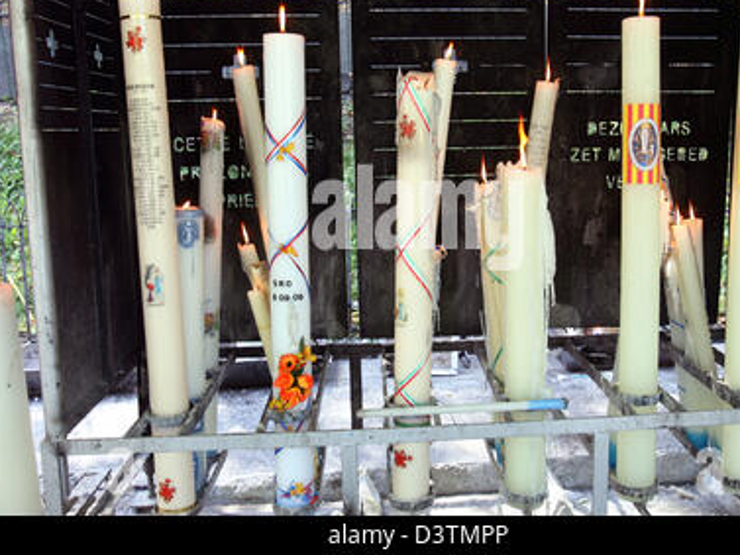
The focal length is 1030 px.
is the vertical metal post at (x=599, y=473) thinner than 0.01 m across
Write 1 for yes and 0 for no. 0
camera to the metal frame at (x=499, y=430) distance pls
I need it in meters. Roughly is fine. Number only. 1.9
Determine the length of the horizontal metal bar at (x=468, y=408). I need it in meters. Roughly is fine. Number only. 0.4
